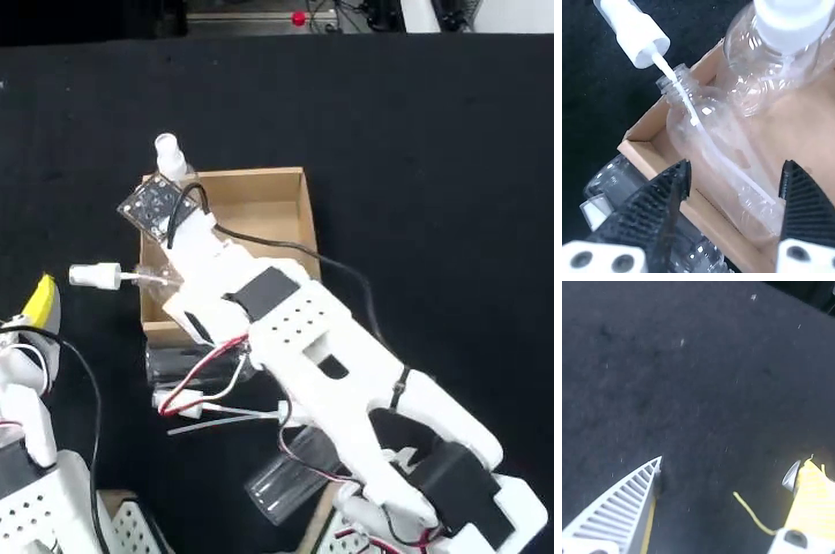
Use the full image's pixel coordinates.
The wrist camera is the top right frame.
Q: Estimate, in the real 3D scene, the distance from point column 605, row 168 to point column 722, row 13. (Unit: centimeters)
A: 14.8
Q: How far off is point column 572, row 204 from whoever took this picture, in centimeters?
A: 19.3
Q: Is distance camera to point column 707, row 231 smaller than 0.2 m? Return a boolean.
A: true
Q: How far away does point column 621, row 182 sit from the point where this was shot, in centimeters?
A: 18.6
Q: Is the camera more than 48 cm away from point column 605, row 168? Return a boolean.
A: false
